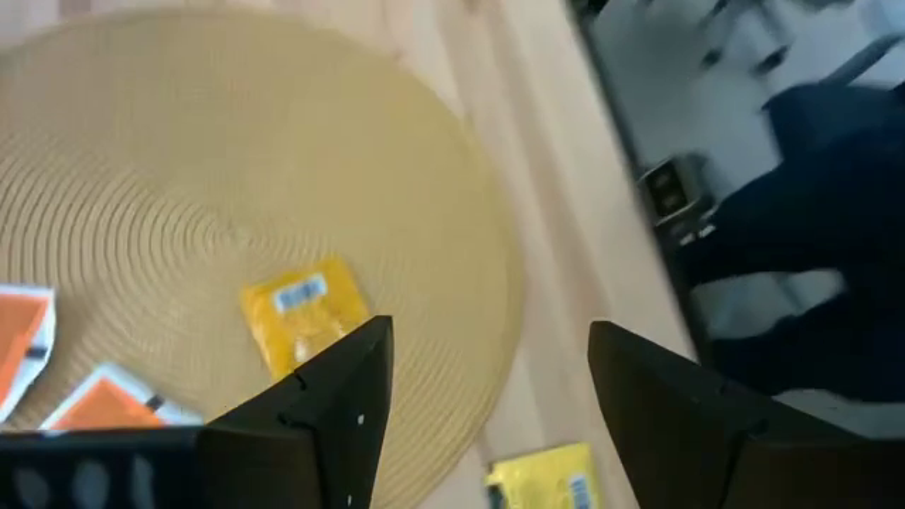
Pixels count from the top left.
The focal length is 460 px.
In the image, the sideways direction toward the yellow tea packet located at [303, 308] for the gripper is left.
to line up with the gripper, the orange-red packet located at [26, 303] should go in the frame to the right.
